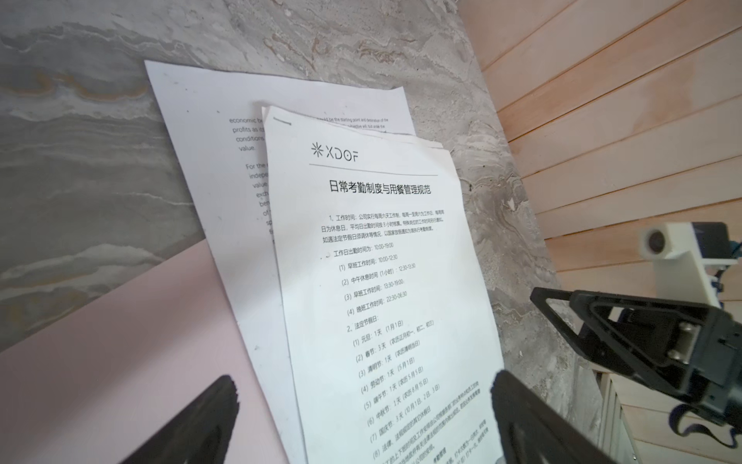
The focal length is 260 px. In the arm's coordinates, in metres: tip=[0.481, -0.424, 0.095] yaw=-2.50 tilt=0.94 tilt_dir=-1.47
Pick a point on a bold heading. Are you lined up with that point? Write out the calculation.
Bold heading: pixel (380, 188)
Spot straight below the gripper: (288, 366)
Offset right in the image ≈ 0.072 m
Offset up in the image ≈ 0.128 m
Image right, in the arm's axes = (cos(yaw), sin(yaw)) = (cos(-2.50), sin(-2.50)) = (-0.801, -0.598)
Image up, in the arm's axes = (-sin(yaw), cos(yaw)) = (0.598, -0.801)
Move = offset right · image right + offset up · image up = 0.072 · (-0.801, -0.598) + 0.128 · (0.598, -0.801) = (0.019, -0.146) m
Target = tip + move = (0.481, -0.424) + (0.019, -0.146) = (0.500, -0.570) m
Distance to move = √(0.019² + (-0.146)²) = 0.147 m
Lined up (within 0.02 m)? 0.147 ≥ 0.02, so no
